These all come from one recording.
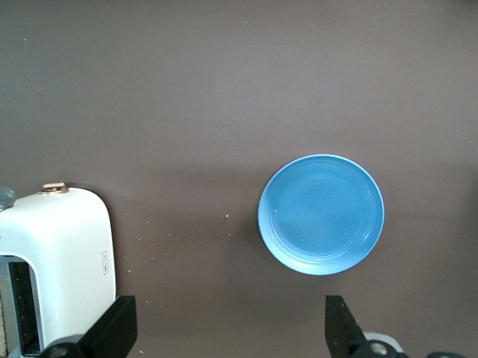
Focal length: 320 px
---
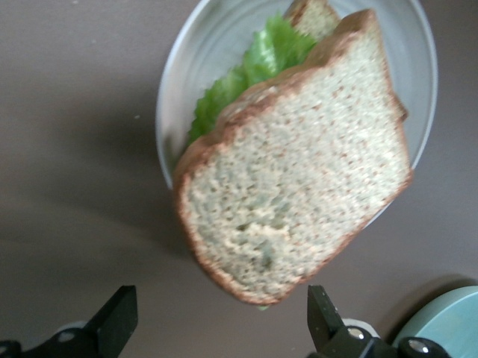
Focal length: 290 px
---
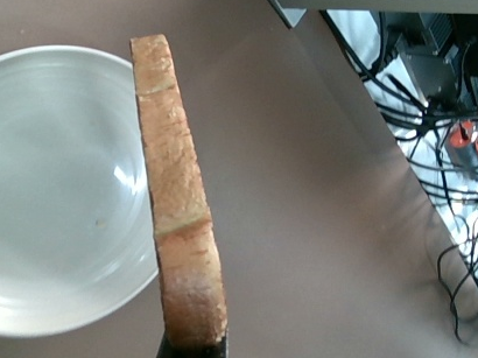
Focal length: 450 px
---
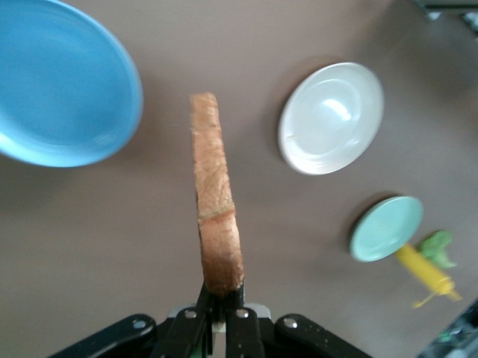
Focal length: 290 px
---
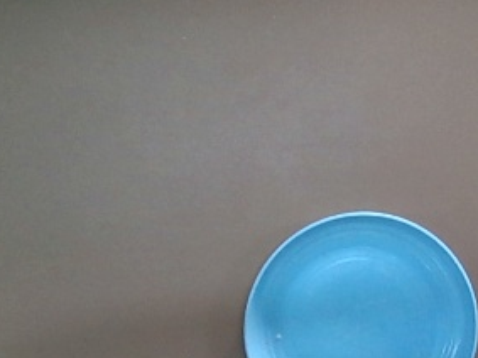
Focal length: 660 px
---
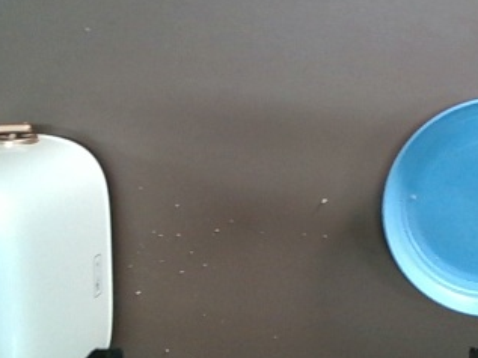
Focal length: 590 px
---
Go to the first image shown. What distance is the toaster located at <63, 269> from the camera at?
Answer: 41.2 centimeters
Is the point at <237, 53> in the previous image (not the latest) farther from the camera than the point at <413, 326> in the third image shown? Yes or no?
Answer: No
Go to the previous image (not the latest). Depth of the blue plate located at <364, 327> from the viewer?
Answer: 54.7 centimeters
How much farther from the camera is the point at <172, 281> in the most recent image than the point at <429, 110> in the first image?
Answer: 8.6 centimeters
